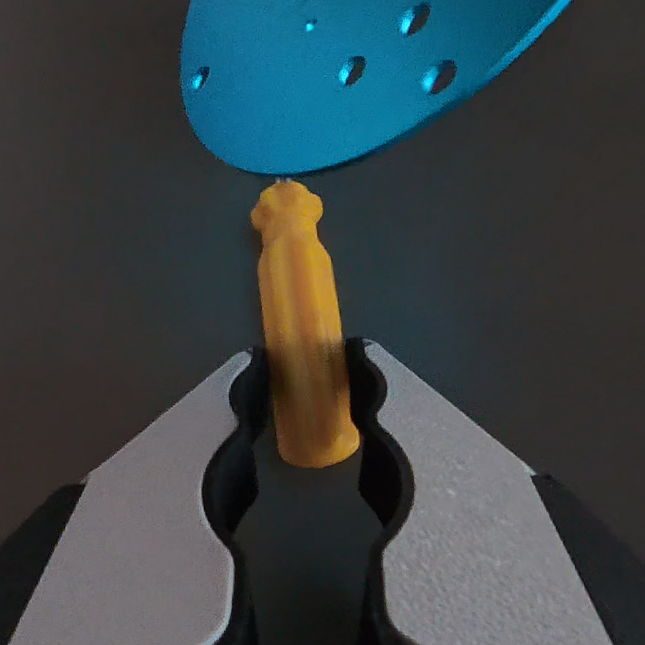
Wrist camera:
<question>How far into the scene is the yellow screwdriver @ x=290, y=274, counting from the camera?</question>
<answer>Roughly 15.1 cm.</answer>
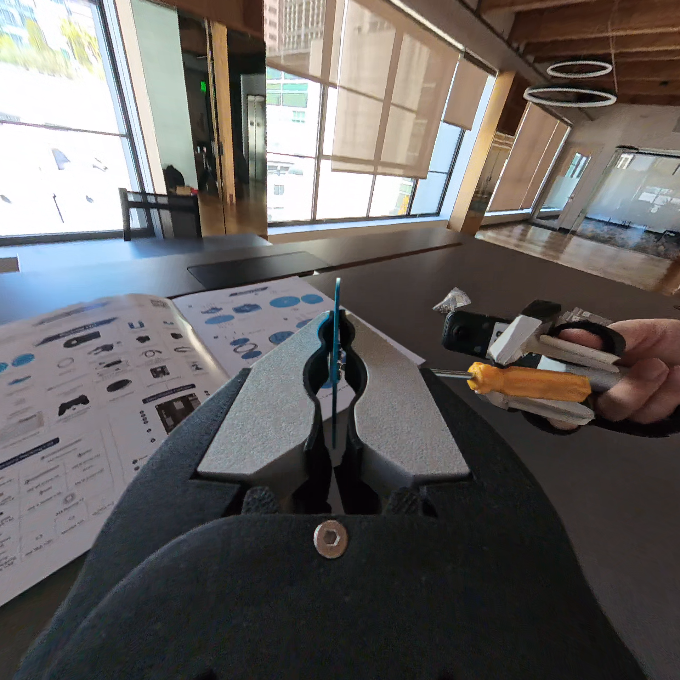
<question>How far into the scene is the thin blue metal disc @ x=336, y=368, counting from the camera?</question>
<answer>Roughly 12.5 cm.</answer>
